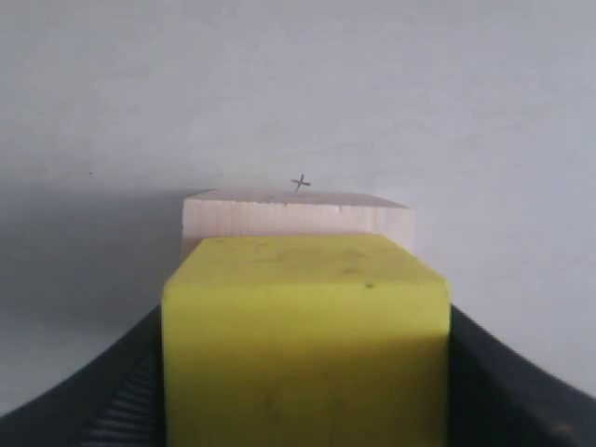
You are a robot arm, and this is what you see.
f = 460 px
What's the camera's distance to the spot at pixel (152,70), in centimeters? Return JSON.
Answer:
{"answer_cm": 22.7}
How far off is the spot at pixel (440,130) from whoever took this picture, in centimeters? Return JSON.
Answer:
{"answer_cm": 23.2}
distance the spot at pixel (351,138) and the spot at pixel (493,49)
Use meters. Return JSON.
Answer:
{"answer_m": 0.082}
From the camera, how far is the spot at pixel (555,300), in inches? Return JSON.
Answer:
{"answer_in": 9.5}
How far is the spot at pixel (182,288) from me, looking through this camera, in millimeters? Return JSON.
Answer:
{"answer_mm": 88}
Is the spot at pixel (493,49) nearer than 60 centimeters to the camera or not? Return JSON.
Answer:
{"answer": true}
